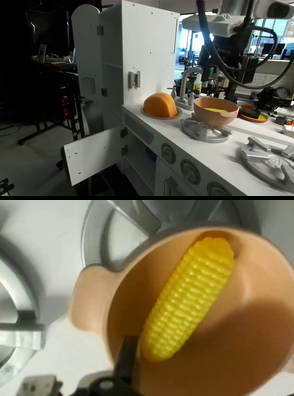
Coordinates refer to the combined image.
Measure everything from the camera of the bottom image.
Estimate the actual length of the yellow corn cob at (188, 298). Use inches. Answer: It's about 3.6 in long.
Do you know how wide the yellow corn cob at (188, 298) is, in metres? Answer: I'd say 0.031 m.
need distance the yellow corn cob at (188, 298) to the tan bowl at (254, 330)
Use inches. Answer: They're about 2.3 in apart.
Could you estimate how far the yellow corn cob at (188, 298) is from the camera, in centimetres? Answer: It's about 21.5 cm away.
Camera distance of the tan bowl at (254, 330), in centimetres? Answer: Maybe 24.5 cm.
